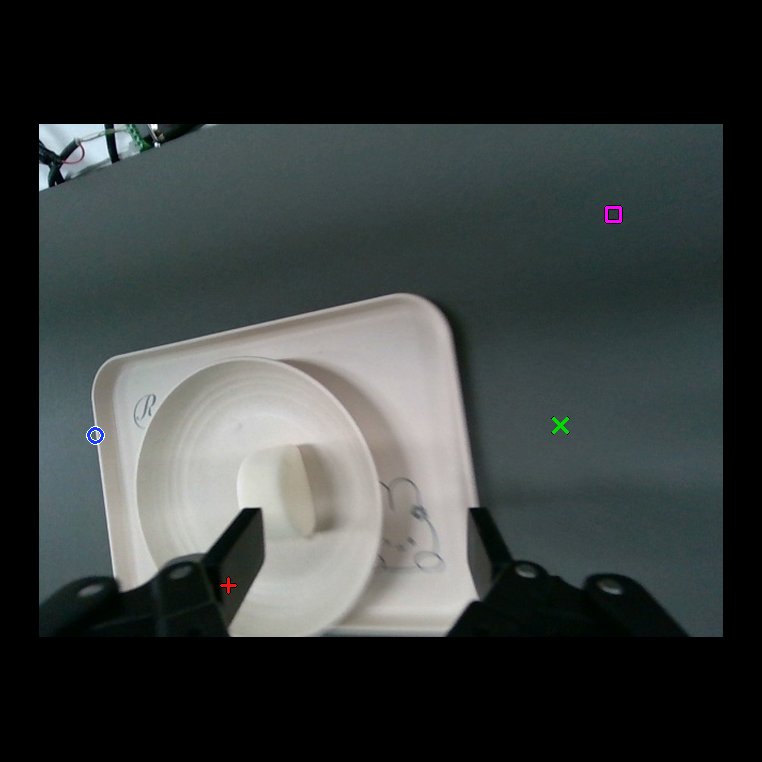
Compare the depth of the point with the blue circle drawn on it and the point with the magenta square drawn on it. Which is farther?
the point with the blue circle drawn on it
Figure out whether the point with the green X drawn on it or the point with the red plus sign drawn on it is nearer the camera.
The point with the red plus sign drawn on it is the nearer one.
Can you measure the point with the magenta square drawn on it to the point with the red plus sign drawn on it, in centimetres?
Just about 27.6 centimetres.
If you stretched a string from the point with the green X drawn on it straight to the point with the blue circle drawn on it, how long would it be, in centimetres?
My estimate is 38.0 centimetres.
